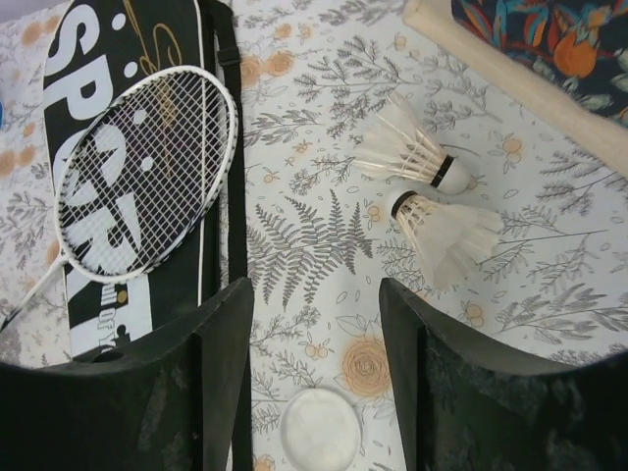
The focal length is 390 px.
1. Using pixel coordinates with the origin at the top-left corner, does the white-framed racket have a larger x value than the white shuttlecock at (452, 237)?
No
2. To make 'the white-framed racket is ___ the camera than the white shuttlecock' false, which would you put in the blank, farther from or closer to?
Closer to
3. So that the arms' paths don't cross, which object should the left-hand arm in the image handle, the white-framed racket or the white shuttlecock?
The white-framed racket
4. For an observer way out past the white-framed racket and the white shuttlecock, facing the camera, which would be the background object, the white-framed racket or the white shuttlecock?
The white shuttlecock
